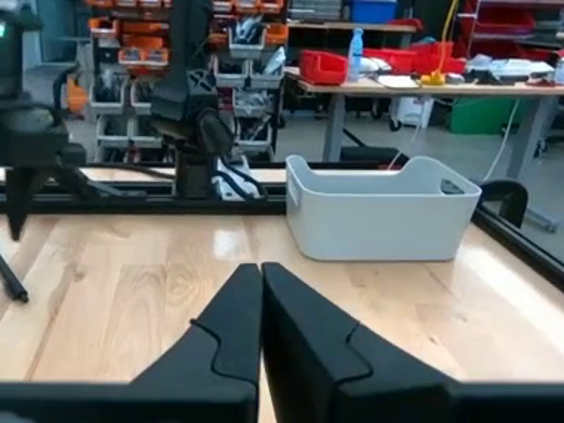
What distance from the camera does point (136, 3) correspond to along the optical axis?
6.547 feet

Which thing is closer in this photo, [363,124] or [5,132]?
[5,132]

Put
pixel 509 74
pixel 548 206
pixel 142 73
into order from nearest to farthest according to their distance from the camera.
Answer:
pixel 142 73, pixel 509 74, pixel 548 206

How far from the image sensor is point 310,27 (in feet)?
12.389

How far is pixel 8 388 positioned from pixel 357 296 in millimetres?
461

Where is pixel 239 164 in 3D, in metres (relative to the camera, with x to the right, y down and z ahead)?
(-0.069, -0.072, 0.740)

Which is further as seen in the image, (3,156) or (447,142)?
(447,142)

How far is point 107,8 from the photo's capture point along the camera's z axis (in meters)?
2.018

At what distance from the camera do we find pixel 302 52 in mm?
2306

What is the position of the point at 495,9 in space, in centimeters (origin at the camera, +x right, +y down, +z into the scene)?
(165.3, -159.7, 399.5)

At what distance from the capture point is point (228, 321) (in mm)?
74

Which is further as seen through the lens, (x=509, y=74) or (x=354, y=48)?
(x=509, y=74)

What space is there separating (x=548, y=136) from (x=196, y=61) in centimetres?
447.2

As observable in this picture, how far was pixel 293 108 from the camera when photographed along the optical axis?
4124 millimetres

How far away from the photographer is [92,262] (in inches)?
19.06

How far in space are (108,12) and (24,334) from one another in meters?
2.014

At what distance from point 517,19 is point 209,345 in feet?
15.205

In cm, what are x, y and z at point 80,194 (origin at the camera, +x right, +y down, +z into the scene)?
(-25.9, -2.2, 58.3)

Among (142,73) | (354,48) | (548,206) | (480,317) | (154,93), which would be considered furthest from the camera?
(548,206)

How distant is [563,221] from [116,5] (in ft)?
8.961

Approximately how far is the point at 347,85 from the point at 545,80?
1149mm

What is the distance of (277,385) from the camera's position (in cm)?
8.6

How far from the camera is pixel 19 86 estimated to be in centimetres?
38.9
